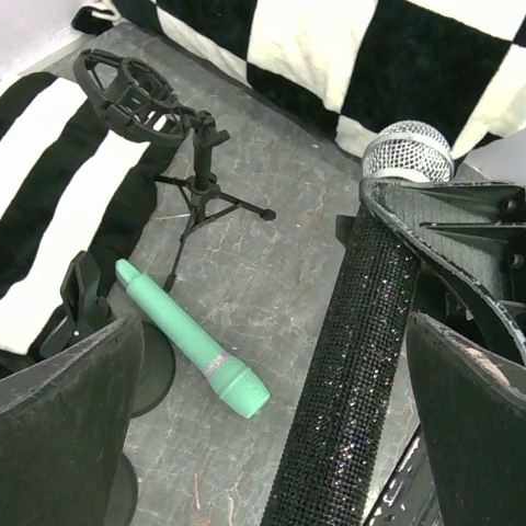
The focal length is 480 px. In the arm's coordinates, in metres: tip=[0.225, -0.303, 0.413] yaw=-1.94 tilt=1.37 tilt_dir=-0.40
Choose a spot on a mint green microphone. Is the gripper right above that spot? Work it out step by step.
Mint green microphone: at (235, 382)
Where the gripper would land: (218, 458)
Error right in the image ≈ 0.012 m
Error up in the image ≈ 0.069 m
Image right, in the arm's axes = (cos(yaw), sin(yaw)) = (cos(-1.94), sin(-1.94)) = (-0.361, -0.933)
Image up, in the arm's axes = (-sin(yaw), cos(yaw)) = (0.933, -0.361)
Move = error right · image right + error up · image up = 0.012 · (-0.361, -0.933) + 0.069 · (0.933, -0.361) = (0.060, -0.036) m
Goal = tip + move = (0.225, -0.303) + (0.060, -0.036) = (0.285, -0.339) m
Length of the move = √(0.060² + (-0.036)²) = 0.070 m
Lined up (within 0.02 m)? 0.070 ≥ 0.02, so no
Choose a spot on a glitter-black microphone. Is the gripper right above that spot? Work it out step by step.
Glitter-black microphone: at (318, 493)
Where the gripper would land: (218, 458)
Error right in the image ≈ 0.027 m
Error up in the image ≈ -0.047 m
Image right, in the arm's axes = (cos(yaw), sin(yaw)) = (cos(-1.94), sin(-1.94)) = (-0.361, -0.933)
Image up, in the arm's axes = (-sin(yaw), cos(yaw)) = (0.933, -0.361)
Move = error right · image right + error up · image up = 0.027 · (-0.361, -0.933) + (-0.047) · (0.933, -0.361) = (-0.054, -0.008) m
Goal = tip + move = (0.225, -0.303) + (-0.054, -0.008) = (0.171, -0.311) m
Length of the move = √((-0.054)² + (-0.008)²) = 0.055 m
Lined up (within 0.02 m)? 0.055 ≥ 0.02, so no
